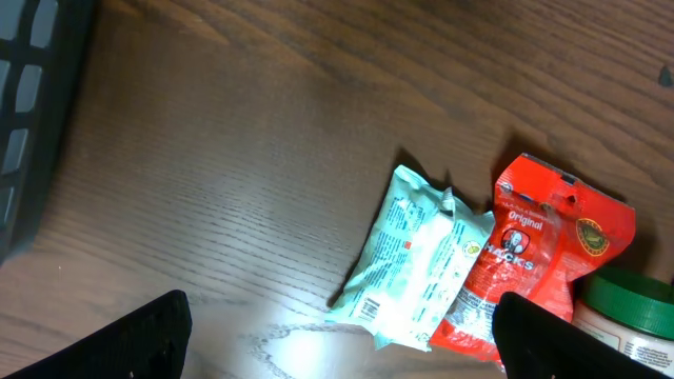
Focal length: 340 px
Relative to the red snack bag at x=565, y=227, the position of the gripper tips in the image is lower.
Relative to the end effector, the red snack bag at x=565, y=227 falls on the right.
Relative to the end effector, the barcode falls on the right.
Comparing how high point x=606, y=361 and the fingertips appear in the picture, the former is lower.
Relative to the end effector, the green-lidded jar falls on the right.
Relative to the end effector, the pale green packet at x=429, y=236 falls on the right.
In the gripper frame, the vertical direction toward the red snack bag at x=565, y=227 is down.
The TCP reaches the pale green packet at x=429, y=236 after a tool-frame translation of 6.2 cm right, 6.1 cm down and 12.8 cm forward.
